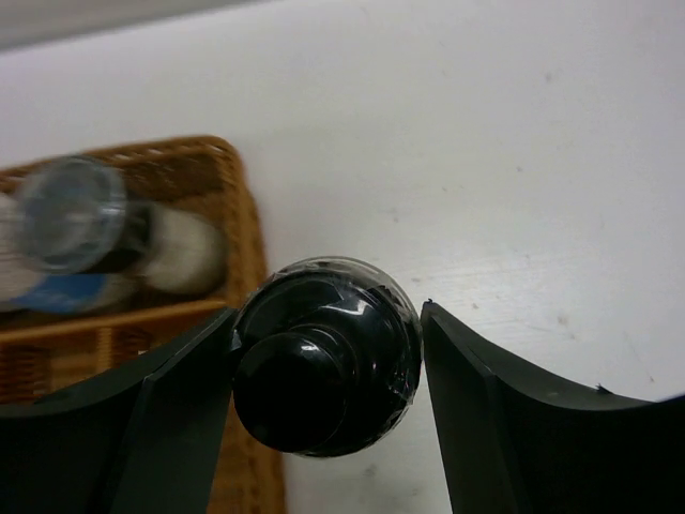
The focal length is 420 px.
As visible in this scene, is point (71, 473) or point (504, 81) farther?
point (504, 81)

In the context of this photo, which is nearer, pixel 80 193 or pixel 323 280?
pixel 323 280

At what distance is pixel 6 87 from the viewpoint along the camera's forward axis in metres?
0.403

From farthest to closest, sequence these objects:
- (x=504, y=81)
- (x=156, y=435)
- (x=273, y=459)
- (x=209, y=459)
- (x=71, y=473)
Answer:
(x=504, y=81)
(x=273, y=459)
(x=209, y=459)
(x=156, y=435)
(x=71, y=473)

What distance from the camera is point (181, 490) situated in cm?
9.3

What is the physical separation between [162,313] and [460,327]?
0.208 meters

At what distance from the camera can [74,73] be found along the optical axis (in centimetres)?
39.9

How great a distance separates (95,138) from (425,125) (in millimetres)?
294

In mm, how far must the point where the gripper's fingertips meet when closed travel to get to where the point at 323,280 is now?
33

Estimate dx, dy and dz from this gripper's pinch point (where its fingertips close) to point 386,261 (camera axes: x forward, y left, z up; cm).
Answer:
(17.1, -3.7, 1.8)

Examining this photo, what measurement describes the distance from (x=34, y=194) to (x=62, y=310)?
0.112 meters

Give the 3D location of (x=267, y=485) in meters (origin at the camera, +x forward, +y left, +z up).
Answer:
(0.240, 0.045, -0.129)

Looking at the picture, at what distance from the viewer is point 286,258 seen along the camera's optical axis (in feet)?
1.080

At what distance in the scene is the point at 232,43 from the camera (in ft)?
1.274

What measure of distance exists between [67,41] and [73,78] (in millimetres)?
47

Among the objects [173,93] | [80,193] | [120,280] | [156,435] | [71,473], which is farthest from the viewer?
[173,93]

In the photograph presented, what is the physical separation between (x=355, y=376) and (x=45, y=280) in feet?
0.762

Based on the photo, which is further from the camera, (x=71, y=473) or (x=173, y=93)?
(x=173, y=93)

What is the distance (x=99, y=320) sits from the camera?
0.268m

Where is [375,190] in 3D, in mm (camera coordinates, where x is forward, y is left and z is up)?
(336, -24, 56)

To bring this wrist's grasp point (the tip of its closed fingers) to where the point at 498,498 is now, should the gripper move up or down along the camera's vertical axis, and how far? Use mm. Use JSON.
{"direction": "down", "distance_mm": 24}

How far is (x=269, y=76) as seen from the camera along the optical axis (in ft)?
1.229

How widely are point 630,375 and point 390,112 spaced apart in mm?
265

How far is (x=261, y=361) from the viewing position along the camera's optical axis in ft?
0.324

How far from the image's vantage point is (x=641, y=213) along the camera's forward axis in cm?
30.9

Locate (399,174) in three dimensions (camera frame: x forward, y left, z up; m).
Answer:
(0.337, -0.044, 0.070)

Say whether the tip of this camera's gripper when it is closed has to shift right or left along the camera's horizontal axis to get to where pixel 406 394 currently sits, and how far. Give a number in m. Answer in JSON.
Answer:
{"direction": "right", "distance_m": 0.022}
